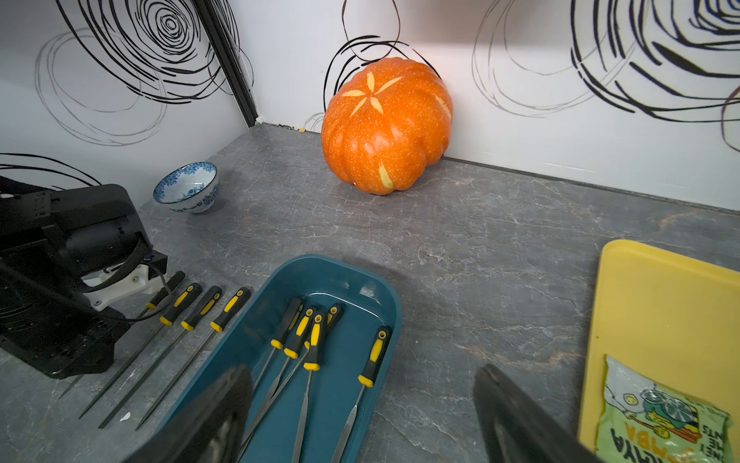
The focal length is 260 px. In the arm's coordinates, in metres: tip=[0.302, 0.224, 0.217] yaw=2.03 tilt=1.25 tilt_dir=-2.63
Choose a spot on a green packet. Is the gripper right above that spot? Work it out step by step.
Green packet: at (656, 426)
Where the gripper would land: (398, 456)
Offset right in the picture ≈ 0.224 m
Offset up in the picture ≈ 0.018 m
Picture right, in the arm's axes = (cos(yaw), sin(yaw)) = (cos(2.03), sin(2.03)) = (-0.443, 0.896)
Picture up, in the arm's axes = (-sin(yaw), cos(yaw)) = (-0.896, -0.443)
Move = offset right × picture right + offset up × picture up = 0.224 × (-0.443, 0.896) + 0.018 × (-0.896, -0.443) = (-0.115, 0.193) m
Goal = tip + move = (0.302, 0.224) + (-0.115, 0.193) = (0.187, 0.417) m
Length of the move = √((-0.115)² + 0.193²) = 0.225 m
Lined up (within 0.02 m)? 0.225 ≥ 0.02, so no
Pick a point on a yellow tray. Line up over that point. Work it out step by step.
Yellow tray: at (666, 303)
Where the gripper would land: (398, 456)
Offset right in the picture ≈ 0.312 m
Offset up in the picture ≈ 0.123 m
Picture right, in the arm's axes = (cos(yaw), sin(yaw)) = (cos(2.03), sin(2.03)) = (-0.443, 0.896)
Picture up, in the arm's axes = (-sin(yaw), cos(yaw)) = (-0.896, -0.443)
Move = offset right × picture right + offset up × picture up = 0.312 × (-0.443, 0.896) + 0.123 × (-0.896, -0.443) = (-0.248, 0.225) m
Goal = tip + move = (0.302, 0.224) + (-0.248, 0.225) = (0.054, 0.449) m
Length of the move = √((-0.248)² + 0.225²) = 0.335 m
Lined up to begin with (within 0.02 m)? 0.335 ≥ 0.02, so no
